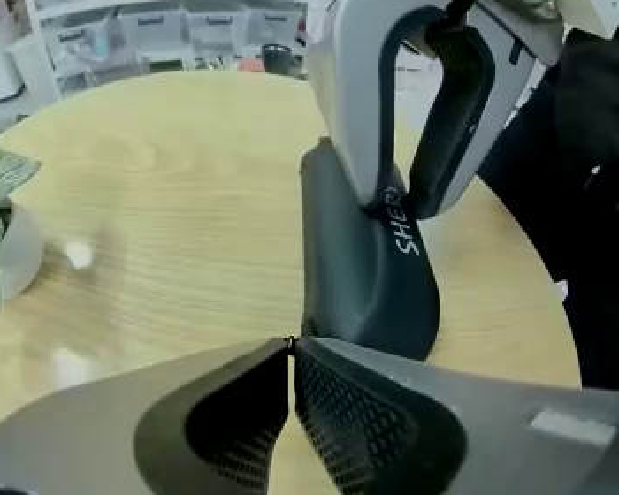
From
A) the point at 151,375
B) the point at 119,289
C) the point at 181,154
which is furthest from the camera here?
the point at 181,154

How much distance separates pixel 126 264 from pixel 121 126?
161 millimetres

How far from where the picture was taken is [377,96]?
9.0cm

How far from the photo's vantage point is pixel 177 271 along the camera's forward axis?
0.546ft

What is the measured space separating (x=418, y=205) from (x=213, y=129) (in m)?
0.21

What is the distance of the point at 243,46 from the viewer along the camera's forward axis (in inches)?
63.80

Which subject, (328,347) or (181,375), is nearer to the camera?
(181,375)

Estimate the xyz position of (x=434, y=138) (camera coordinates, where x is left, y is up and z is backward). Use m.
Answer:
(-0.063, 0.052, -0.120)

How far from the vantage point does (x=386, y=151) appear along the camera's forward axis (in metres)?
0.10

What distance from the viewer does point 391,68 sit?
85mm

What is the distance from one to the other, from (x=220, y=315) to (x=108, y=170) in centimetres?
16.1

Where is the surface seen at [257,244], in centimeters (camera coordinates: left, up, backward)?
(3.7, 0.1, -18.9)

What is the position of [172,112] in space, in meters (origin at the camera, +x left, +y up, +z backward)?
(0.147, 0.142, -0.241)

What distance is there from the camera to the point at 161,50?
1.45 meters

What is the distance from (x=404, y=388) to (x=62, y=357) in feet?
0.59

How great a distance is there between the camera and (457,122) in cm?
10.7

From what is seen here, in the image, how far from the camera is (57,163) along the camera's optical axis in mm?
178

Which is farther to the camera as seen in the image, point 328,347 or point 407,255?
point 407,255

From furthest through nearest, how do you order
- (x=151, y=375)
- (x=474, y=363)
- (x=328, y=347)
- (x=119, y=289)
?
(x=474, y=363) > (x=119, y=289) > (x=328, y=347) > (x=151, y=375)

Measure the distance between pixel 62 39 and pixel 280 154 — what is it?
217.8cm

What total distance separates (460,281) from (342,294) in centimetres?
15.1

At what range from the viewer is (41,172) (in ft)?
0.56

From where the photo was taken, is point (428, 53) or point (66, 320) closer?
point (428, 53)
